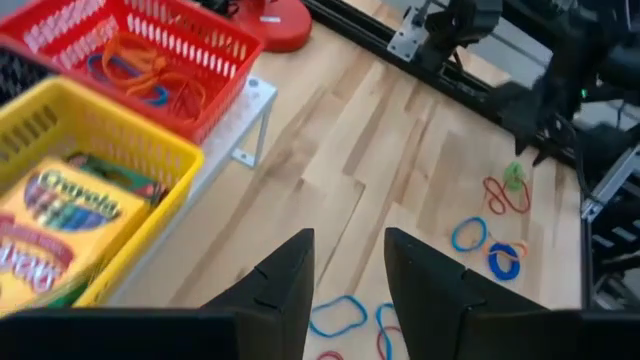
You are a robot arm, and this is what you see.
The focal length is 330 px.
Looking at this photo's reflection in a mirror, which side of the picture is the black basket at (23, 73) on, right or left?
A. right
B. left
A
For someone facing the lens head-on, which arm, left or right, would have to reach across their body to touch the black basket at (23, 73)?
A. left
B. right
A
